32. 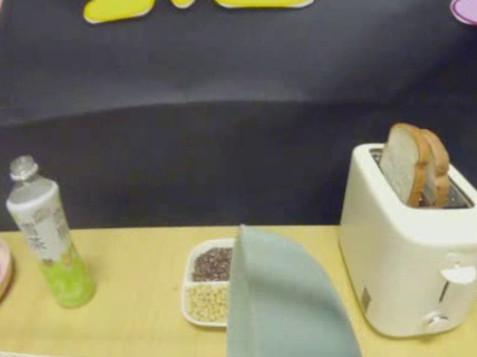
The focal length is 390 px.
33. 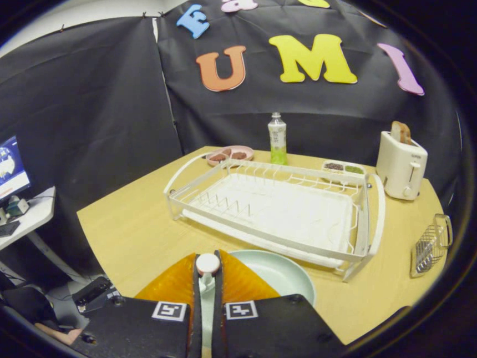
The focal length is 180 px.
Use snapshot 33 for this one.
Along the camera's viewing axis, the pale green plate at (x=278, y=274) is 9.4 inches out.
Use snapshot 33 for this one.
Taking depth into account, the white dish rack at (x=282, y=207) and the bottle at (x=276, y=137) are 11.6 inches apart.
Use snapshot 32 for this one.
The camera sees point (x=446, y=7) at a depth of 20.9 inches.
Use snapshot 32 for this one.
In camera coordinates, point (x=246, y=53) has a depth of 23.4 inches.
